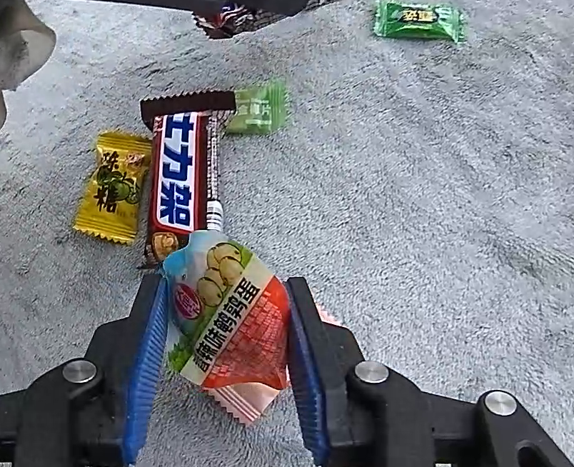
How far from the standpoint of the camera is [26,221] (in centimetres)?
18.4

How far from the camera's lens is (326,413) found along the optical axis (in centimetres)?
7.5

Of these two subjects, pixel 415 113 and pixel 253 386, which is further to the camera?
pixel 415 113

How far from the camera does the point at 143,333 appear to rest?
89 millimetres

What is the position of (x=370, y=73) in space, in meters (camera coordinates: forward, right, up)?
(0.194, 0.041, 0.073)

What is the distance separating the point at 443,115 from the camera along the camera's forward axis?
0.181 meters

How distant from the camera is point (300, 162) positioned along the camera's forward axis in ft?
0.596

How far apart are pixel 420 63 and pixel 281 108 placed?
0.072 m

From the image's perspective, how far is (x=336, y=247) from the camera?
0.551 ft

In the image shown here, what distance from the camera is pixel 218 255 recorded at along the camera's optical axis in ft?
0.365

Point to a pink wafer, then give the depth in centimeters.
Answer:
(245, 401), 13.8 centimeters

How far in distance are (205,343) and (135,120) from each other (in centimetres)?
13.2

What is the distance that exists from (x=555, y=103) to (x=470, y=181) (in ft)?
0.225

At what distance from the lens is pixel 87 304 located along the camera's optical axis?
168mm

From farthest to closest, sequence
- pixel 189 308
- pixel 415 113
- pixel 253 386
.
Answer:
pixel 415 113 > pixel 253 386 > pixel 189 308

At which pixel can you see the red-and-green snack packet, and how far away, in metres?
(228,318), 0.108 metres

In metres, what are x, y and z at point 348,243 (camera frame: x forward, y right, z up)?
(0.168, 0.024, -0.004)

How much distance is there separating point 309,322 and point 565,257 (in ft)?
0.403

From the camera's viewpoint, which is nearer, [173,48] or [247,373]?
[247,373]
